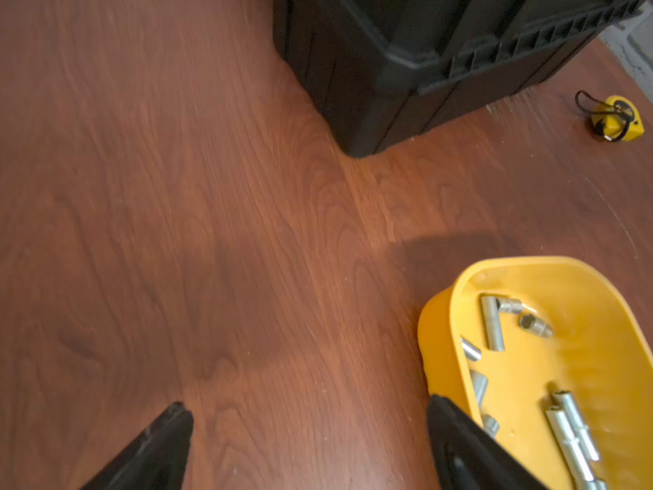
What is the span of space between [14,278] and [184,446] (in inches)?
8.51

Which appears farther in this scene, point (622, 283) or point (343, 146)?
point (622, 283)

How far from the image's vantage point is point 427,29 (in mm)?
192

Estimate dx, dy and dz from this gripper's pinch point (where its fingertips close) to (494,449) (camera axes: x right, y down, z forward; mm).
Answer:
(46, -4, -25)

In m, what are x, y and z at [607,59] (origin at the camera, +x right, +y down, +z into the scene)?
(0.487, -0.302, 0.503)

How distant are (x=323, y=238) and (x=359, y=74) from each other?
133mm

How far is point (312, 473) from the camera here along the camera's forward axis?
192 millimetres

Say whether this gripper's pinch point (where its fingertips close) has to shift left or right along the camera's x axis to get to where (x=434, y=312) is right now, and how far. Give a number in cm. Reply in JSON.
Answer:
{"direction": "right", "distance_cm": 8.9}

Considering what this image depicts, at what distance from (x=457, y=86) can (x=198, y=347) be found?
319 millimetres

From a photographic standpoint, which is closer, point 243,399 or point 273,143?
point 243,399

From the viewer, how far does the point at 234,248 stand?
0.778ft

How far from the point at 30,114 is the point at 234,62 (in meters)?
0.198

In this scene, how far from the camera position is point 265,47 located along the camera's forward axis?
33.3 cm

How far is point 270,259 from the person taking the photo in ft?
0.792

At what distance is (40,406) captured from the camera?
0.170 meters

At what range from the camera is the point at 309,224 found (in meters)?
0.263

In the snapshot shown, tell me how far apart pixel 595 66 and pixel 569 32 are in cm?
28.9

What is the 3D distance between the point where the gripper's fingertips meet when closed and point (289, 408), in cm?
12.8

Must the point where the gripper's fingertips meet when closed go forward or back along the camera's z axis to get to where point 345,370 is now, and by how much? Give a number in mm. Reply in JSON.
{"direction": "forward", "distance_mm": 128}

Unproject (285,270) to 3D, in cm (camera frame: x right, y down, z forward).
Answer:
(-3.7, 2.1, 24.1)

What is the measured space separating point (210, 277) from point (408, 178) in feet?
0.750

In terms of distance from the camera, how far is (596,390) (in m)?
0.249

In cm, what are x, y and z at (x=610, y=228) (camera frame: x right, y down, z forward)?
(35.0, -1.9, 35.5)

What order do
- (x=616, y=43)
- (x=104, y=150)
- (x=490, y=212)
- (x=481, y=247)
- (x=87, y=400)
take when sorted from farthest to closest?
(x=616, y=43) > (x=490, y=212) > (x=481, y=247) > (x=104, y=150) > (x=87, y=400)

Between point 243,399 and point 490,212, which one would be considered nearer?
point 243,399

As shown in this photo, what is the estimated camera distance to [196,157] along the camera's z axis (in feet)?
0.853

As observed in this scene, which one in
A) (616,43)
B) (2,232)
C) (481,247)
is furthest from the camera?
(616,43)
